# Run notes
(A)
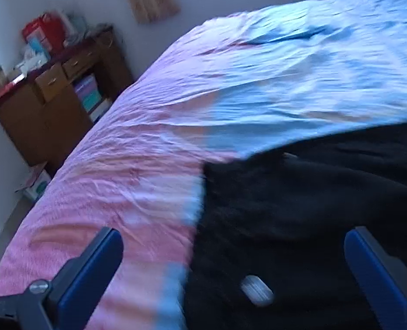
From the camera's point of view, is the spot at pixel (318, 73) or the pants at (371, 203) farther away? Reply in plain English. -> I think the spot at pixel (318, 73).
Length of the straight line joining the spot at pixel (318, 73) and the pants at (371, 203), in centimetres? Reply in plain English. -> I get 31.8 cm.
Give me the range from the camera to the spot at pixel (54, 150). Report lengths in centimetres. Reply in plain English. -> About 155.9 cm.
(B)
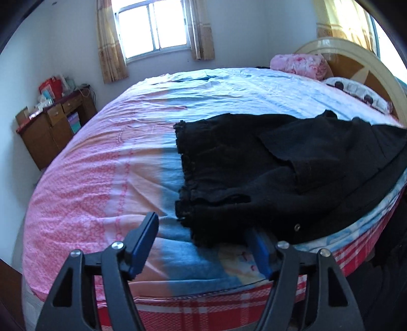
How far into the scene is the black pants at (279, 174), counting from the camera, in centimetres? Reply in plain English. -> About 12.0 cm from the camera.
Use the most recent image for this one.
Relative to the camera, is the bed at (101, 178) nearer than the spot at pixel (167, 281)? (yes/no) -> No.
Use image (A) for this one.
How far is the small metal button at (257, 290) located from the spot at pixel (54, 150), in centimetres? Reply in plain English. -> About 173.1 cm.
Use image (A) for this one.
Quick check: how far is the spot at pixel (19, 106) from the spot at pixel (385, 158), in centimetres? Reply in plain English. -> 183.1 cm
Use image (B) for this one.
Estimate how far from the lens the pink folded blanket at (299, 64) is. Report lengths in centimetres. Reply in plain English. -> The depth is 91.3 cm.
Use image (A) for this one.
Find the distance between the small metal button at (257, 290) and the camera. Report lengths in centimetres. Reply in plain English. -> 17.1 cm.
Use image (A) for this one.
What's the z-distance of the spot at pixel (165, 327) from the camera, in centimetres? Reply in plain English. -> I'd estimate 18.5 cm.
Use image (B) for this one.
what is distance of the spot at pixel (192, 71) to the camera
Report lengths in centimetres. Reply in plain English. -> 108.3 cm, roughly.
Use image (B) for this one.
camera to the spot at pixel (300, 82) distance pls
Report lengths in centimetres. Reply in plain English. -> Roughly 63.1 cm.
